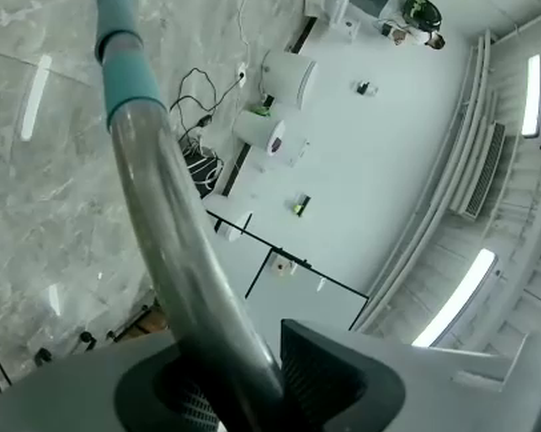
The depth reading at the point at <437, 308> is 1.79 m.
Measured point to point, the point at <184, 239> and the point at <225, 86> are 1.57 m apart.
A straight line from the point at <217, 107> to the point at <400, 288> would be 3.04 m long.
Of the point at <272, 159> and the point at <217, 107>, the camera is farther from the point at <272, 159>.
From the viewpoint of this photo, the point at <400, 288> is 2.45 m away.
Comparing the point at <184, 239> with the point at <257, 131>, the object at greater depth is the point at <257, 131>.
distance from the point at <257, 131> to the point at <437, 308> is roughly 2.72 m
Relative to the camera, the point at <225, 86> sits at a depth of 1.29 m.
